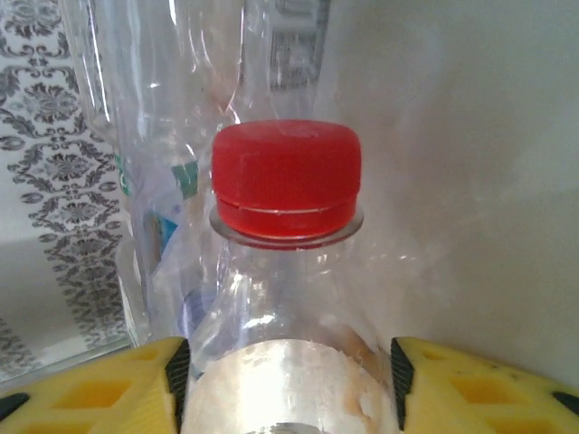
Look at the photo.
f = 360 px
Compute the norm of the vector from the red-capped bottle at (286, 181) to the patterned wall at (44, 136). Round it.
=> I'd say 25cm.
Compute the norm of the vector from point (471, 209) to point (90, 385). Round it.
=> I'd say 9cm.
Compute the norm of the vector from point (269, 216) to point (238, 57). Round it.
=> I'd say 7cm.
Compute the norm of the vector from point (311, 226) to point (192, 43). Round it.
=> I'd say 8cm.
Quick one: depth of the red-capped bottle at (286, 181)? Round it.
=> It's roughly 7cm from the lens.
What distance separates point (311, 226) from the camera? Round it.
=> Estimated at 7cm.
